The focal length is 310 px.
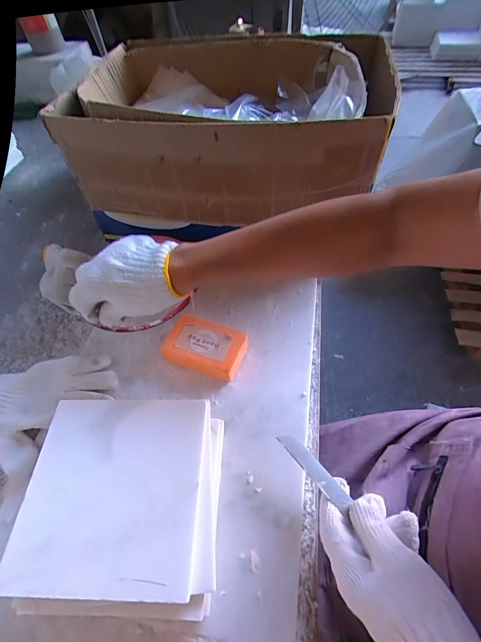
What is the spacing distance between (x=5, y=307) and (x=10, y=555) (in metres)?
0.371

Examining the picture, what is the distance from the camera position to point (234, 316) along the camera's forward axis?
443 millimetres

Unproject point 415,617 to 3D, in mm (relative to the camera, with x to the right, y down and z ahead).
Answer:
(111, 188, 199)

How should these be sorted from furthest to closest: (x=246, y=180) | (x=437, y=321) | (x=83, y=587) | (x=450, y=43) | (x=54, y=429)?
1. (x=450, y=43)
2. (x=437, y=321)
3. (x=246, y=180)
4. (x=54, y=429)
5. (x=83, y=587)

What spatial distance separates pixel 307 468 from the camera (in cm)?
29.9

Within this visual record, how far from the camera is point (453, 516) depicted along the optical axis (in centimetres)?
27.3

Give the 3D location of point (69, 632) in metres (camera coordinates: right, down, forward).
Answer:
(-0.145, 0.263, 0.265)

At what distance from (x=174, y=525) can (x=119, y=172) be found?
1.335 ft

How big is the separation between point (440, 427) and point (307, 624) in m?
0.246

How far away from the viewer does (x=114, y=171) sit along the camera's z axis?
0.413 metres

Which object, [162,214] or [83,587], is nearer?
[83,587]

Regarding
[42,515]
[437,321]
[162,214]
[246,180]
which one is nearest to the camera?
[42,515]

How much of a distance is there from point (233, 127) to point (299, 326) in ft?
0.810

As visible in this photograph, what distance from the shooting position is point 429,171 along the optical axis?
1.126 m

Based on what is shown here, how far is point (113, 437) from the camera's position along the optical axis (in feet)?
0.973

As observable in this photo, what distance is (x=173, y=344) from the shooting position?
38.2 cm

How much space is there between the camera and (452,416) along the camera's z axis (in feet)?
1.239

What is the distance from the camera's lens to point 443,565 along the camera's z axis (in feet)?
0.850

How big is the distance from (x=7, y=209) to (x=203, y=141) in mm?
521

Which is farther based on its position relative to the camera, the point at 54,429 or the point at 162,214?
the point at 162,214

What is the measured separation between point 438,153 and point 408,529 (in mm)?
1215

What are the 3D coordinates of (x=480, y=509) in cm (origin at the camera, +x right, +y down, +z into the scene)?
(19.6, 15.4, 25.5)

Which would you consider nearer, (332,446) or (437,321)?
(332,446)
